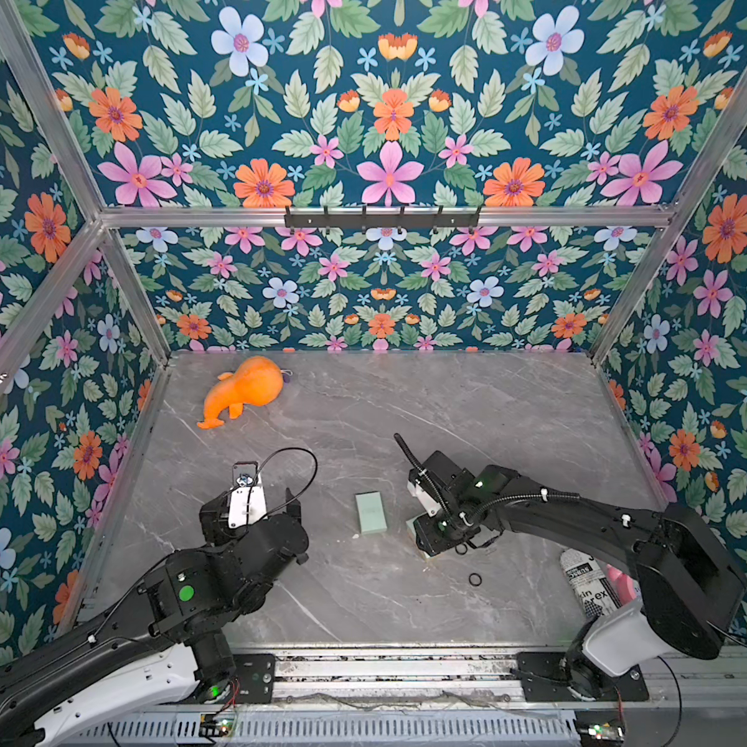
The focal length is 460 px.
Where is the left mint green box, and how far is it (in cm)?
(370, 508), 92.0 cm
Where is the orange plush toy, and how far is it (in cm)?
(257, 381), 108.2 cm
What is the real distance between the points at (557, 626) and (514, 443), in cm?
38.6
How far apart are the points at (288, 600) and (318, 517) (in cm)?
16.5
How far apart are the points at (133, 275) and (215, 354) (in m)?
0.283
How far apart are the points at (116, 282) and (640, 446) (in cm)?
129.7
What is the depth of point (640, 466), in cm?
106.9
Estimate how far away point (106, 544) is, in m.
0.925
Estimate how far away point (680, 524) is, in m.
0.460
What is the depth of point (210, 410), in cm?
108.6
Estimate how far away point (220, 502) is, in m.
0.671
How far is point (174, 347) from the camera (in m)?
1.255
